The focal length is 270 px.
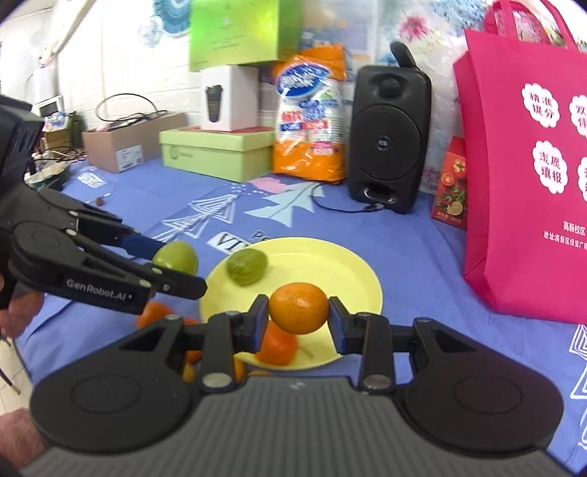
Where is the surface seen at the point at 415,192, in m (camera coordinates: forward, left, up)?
(0.394, -0.187, 0.067)

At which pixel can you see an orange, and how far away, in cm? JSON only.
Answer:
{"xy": [299, 308], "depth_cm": 12.3}

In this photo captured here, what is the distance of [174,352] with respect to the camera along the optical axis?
7.0cm

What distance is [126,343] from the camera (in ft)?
0.22

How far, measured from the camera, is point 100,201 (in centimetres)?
46.5

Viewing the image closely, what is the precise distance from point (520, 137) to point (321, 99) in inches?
13.64

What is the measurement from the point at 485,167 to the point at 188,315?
367 mm

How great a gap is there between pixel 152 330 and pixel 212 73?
0.58 metres

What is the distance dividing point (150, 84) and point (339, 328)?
1.01 m

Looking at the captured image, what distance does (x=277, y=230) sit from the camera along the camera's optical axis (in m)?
0.39

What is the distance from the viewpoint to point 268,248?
0.34 m

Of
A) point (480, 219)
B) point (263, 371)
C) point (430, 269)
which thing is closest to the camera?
point (263, 371)

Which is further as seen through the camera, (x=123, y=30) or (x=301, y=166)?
(x=123, y=30)

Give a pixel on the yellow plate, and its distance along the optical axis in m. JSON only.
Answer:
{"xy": [352, 271], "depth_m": 0.306}

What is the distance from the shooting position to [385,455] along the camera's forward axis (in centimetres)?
3.4

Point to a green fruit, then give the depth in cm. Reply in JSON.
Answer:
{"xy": [176, 256], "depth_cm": 19.0}

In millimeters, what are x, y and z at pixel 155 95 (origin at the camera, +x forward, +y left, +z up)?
(767, 488, 484)

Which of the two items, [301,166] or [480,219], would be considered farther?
[301,166]

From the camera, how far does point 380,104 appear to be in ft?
1.18

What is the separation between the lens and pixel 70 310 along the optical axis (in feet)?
0.78
